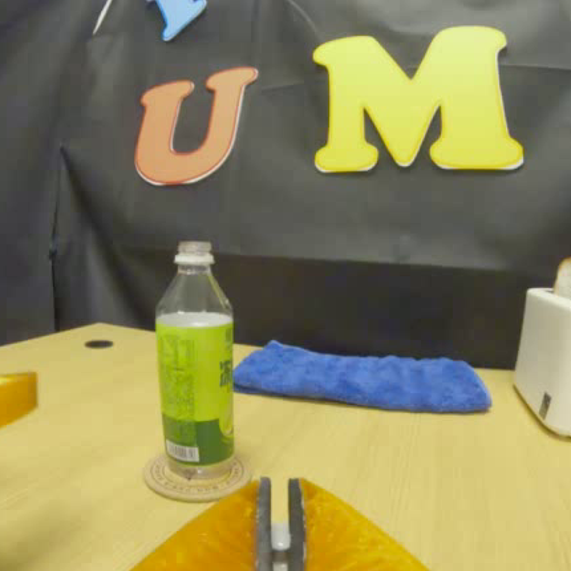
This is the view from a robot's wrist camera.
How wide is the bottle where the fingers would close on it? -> The bottle: about 5.4 centimeters.
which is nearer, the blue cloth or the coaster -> The coaster is nearer.
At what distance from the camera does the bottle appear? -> Somewhere near 29.3 centimeters.
